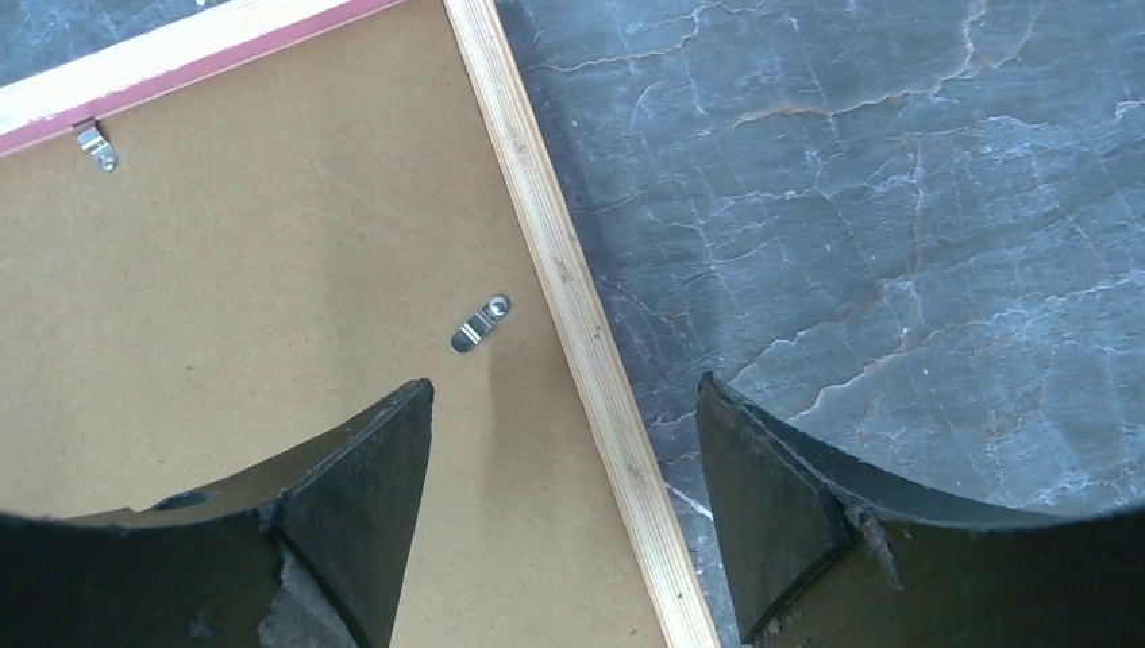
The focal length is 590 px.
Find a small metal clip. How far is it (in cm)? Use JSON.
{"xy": [478, 324], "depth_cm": 19.8}
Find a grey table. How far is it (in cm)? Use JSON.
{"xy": [879, 204], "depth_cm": 19.3}
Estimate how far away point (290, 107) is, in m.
0.20
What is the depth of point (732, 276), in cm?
19.5
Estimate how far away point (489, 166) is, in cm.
20.1
